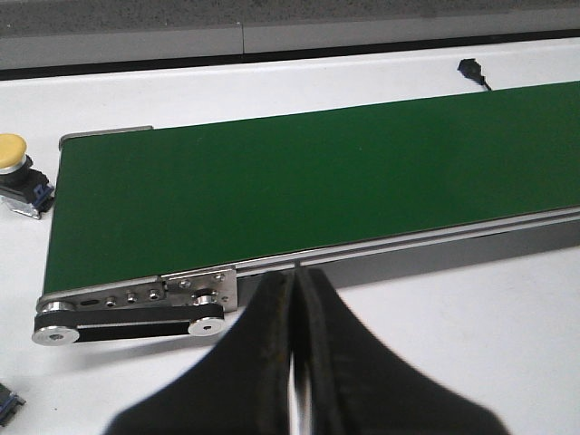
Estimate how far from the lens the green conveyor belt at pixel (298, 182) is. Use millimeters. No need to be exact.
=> 370
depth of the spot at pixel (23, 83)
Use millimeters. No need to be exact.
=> 537
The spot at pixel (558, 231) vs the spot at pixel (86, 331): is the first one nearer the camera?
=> no
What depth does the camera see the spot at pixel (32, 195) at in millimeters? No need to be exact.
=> 401
